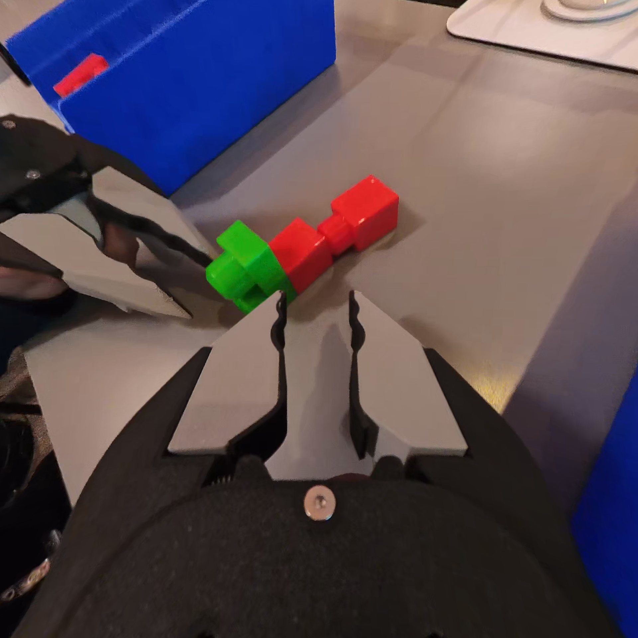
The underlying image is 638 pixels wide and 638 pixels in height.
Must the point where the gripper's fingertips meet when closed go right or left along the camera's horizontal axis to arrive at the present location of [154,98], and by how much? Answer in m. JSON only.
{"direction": "left", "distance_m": 0.137}

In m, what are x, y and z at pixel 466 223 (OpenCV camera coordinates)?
(0.111, -0.072, 0.201)

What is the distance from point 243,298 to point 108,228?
0.390ft

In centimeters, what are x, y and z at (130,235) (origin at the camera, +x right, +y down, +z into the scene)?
(-14.9, -6.6, 21.2)

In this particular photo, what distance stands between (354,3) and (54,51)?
36.8 centimetres

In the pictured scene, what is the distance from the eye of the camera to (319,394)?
6.97 inches

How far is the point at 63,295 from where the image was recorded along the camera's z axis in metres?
0.250

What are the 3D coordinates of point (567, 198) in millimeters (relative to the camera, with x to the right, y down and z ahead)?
(177, -86, 191)

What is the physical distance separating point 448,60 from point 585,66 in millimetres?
117

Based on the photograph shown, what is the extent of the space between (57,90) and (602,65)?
0.534 m

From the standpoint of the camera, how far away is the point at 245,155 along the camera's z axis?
288mm

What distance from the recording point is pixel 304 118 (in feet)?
0.952

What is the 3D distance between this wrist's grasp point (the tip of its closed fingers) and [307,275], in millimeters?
49

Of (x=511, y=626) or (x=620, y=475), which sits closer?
(x=511, y=626)

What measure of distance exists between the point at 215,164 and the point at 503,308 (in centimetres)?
30.9

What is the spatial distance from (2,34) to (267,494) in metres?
1.247

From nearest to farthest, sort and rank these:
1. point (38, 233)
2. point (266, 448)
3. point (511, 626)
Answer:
point (511, 626), point (266, 448), point (38, 233)

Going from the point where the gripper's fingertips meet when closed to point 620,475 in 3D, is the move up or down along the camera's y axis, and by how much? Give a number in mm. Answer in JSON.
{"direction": "down", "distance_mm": 81}

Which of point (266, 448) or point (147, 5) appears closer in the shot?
point (266, 448)

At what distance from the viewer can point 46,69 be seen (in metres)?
0.299

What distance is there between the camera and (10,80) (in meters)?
0.533

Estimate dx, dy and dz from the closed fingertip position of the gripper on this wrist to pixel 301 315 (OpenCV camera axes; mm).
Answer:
(-13, 12, 49)

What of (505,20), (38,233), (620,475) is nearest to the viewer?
(620,475)

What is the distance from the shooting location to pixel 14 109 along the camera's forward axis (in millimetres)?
473

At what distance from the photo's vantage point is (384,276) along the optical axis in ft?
0.654

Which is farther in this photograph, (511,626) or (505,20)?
(505,20)

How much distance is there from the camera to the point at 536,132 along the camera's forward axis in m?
0.218
